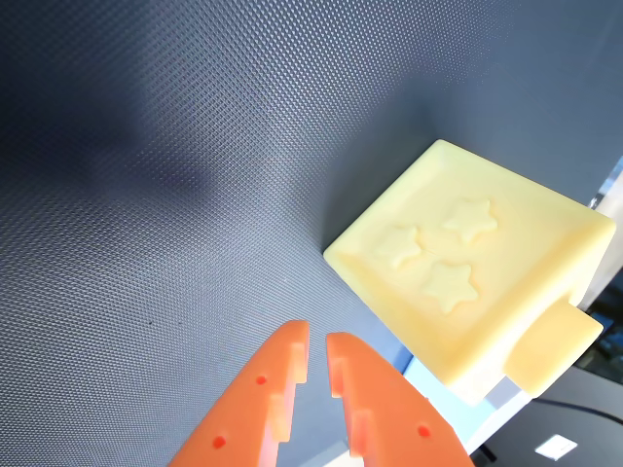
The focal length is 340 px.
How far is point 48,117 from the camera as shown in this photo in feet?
0.341

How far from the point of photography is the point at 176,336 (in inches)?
7.20

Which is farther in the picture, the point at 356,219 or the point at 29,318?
the point at 356,219

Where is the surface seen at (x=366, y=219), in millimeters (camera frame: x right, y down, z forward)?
(34, -11, 199)

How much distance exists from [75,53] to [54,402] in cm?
16.1

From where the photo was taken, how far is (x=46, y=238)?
123 millimetres

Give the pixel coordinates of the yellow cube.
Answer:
(467, 264)

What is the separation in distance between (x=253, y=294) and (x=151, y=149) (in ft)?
0.329

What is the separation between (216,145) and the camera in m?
0.137

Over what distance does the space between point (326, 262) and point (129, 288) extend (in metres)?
0.112

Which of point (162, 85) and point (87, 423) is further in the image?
point (87, 423)

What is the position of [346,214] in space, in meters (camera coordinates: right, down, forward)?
(0.022, -0.014, 0.200)

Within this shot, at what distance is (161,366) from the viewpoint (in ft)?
0.622

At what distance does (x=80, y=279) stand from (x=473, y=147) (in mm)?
237

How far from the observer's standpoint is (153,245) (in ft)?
0.481

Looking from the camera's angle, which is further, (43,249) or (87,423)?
(87,423)

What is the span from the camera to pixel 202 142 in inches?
5.24

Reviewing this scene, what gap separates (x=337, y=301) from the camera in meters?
0.247
